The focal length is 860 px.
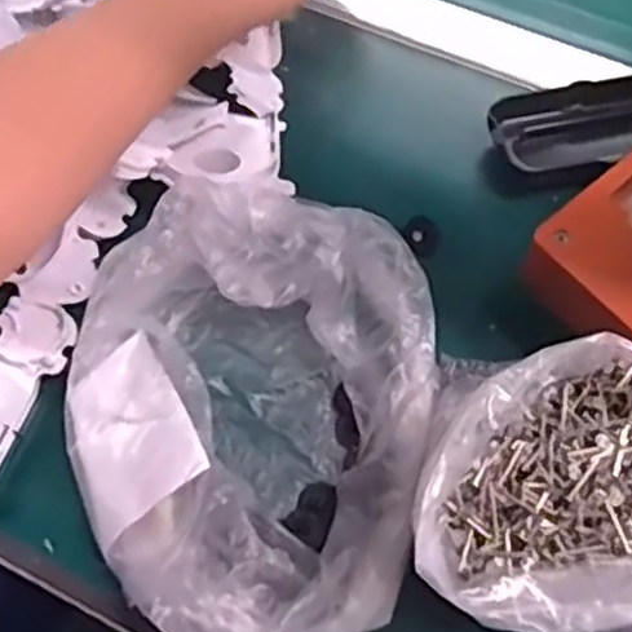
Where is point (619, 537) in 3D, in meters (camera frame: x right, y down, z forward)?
(0.107, 0.077, 0.306)

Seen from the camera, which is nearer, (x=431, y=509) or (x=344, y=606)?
(x=431, y=509)

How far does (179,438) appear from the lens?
1.265ft

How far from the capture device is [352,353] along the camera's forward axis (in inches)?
16.09

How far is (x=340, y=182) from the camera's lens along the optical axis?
490 millimetres

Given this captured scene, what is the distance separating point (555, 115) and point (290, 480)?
0.248 metres

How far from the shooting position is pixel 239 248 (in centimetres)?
38.6

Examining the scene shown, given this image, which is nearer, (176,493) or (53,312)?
(176,493)

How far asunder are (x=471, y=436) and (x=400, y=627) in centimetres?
10.8

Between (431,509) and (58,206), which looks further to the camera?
(58,206)

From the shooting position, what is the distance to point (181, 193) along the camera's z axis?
1.324ft

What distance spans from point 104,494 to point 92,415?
3.7 centimetres

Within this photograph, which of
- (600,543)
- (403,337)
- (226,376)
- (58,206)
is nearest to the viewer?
(600,543)

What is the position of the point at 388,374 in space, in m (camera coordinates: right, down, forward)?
(0.033, 0.025, 0.388)

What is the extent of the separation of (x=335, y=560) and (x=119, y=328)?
143 millimetres

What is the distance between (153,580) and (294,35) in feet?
1.044

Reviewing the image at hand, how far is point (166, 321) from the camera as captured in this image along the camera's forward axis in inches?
16.94

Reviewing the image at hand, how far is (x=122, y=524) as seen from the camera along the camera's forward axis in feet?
1.251

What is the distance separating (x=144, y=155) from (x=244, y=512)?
176 millimetres

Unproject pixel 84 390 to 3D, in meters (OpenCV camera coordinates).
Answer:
(-0.106, 0.034, 0.410)

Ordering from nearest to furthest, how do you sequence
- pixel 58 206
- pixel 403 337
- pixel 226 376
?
1. pixel 58 206
2. pixel 403 337
3. pixel 226 376

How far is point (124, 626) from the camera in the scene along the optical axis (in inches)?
15.48

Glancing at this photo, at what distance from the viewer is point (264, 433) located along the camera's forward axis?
1.382 feet
